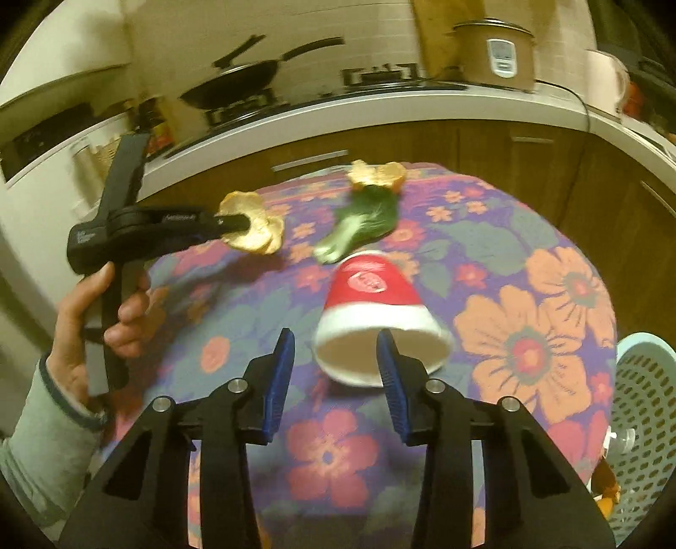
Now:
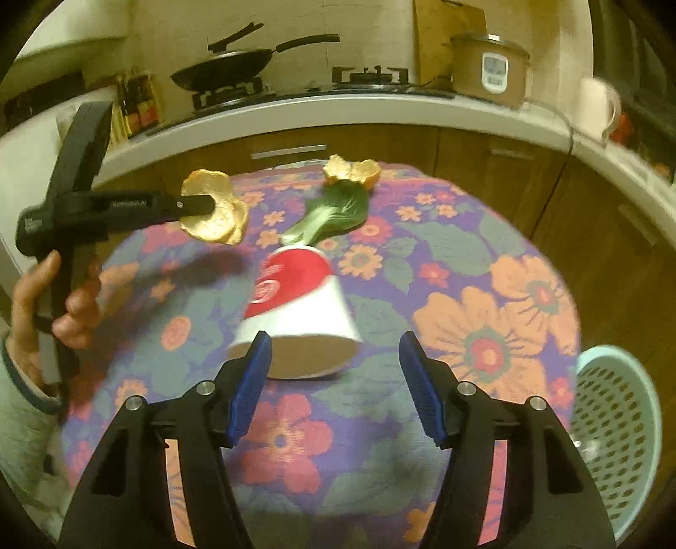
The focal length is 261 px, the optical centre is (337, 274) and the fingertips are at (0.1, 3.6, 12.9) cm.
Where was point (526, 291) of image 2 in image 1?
[562, 285]
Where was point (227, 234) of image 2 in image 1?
[265, 245]
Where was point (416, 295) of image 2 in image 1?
[455, 300]
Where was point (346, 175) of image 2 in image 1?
[372, 180]
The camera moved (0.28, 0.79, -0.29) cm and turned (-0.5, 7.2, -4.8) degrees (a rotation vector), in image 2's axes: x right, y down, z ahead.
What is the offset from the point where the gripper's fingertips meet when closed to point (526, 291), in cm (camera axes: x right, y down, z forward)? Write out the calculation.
In image 1: (562, 285)
Lens distortion: too large to triangulate
Estimated depth ≈ 19.0 cm
Right of the camera ≈ 17.0 cm
Down from the camera ≈ 1.5 cm
From the fingertips = (right, down, depth) - fingertips = (17.0, 1.5, 19.0) - (0.1, 3.6, 12.9) = (16.9, -2.1, 6.1) cm
Is that point where the fingertips would close? no
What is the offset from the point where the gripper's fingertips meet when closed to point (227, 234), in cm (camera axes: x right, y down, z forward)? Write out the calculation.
In image 1: (265, 245)
Lens distortion: small
With the camera's turn undone = (265, 245) rotated by (0.5, -7.2, 4.8) degrees = (231, 234)
Shift in x = 231 - 227 = 4 px, too small to triangulate
Estimated depth ≈ 20.2 cm
Right of the camera ≈ -9.2 cm
Down from the camera ≈ -3.4 cm
From the fingertips = (right, down, depth) - fingertips = (-9.2, -3.4, 20.2) - (0.1, 3.6, 12.9) = (-9.3, -7.0, 7.3) cm
Is that point where the fingertips would close? no
